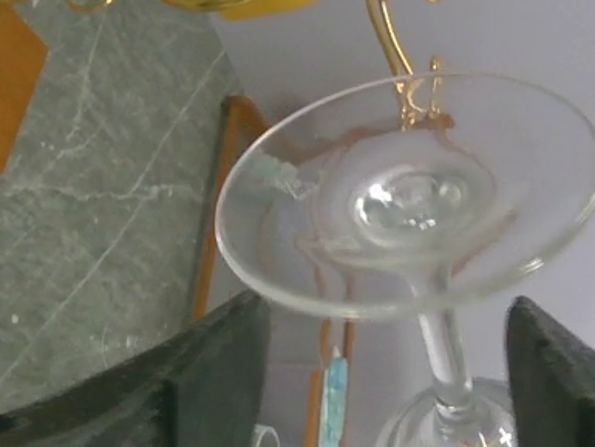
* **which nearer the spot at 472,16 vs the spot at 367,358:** spot at 472,16
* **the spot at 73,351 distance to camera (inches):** 24.6
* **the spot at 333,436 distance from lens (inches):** 31.8
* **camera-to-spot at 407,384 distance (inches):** 39.0
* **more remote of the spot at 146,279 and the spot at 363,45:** spot at 363,45
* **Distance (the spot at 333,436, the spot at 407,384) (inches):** 8.6
